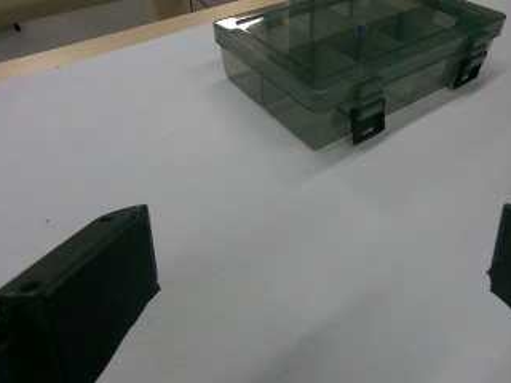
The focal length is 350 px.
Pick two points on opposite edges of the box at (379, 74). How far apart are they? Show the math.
True size: about 20.9 cm
Edges: (227, 74), (476, 74)
Size in the image = 476 - 227 = 249 px
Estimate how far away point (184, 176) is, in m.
0.223
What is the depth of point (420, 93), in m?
0.274
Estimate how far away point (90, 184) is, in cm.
21.8
